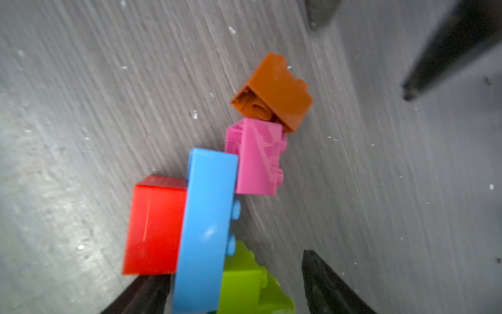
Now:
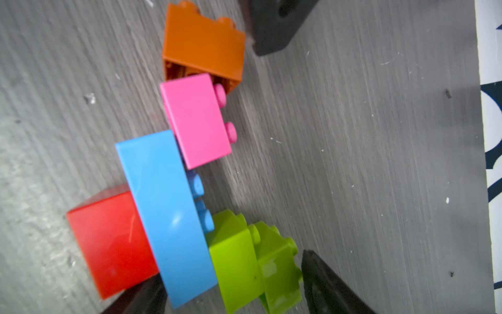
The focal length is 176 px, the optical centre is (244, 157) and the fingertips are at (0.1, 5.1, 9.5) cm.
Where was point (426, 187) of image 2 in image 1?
[469, 175]
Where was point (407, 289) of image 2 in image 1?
[454, 275]
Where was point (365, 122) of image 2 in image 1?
[408, 115]
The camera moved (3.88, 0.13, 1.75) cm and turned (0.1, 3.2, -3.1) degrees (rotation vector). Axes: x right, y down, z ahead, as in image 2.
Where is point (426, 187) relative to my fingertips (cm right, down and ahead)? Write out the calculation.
Same point in image 1: (469, 175)
Lens distortion: small
With the camera's turn undone = (469, 175) rotated by (-0.1, -3.2, 3.1) degrees = (444, 185)
Parallax in x = 444 - 426 = 18 px
Pixels from centre = 444 - 244 = 200 px
Depth = (focal length * move right - pixels from centre * move ahead) / parallax = (176 * 3.88 - 200 * 1.75) / 18 = (682.88 - 350) / 18 = 332.88 / 18 = 18.5 cm
Right of the camera ≈ 19.2 cm
Down from the camera ≈ 2.9 cm
Offset = (right, down, depth) - fingertips = (19.2, 2.9, 18.5) - (0.1, 5.1, 9.5) = (19.1, -2.2, 9.0) cm
Would the fingertips close on that exact spot? no
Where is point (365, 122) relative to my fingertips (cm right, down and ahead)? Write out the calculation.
Same point in image 1: (408, 115)
Lens distortion: small
With the camera's turn undone = (408, 115) rotated by (-0.1, -3.2, 3.1) degrees = (392, 126)
Parallax in x = 392 - 365 = 27 px
Pixels from centre = 392 - 244 = 148 px
Depth = (focal length * move right - pixels from centre * move ahead) / parallax = (176 * 3.88 - 148 * 1.75) / 27 = (682.88 - 259) / 27 = 423.88 / 27 = 15.7 cm
Right of the camera = (x - centre x) * depth / focal length = (365 - 244) * 15.7 / 176 = 10.8 cm
Down from the camera = (y - centre y) * depth / focal length = (122 - 157) * 15.7 / 176 = -3.1 cm
Offset = (right, down, depth) - fingertips = (10.8, -3.1, 15.7) - (0.1, 5.1, 9.5) = (10.7, -8.2, 6.2) cm
Would the fingertips close on that exact spot? no
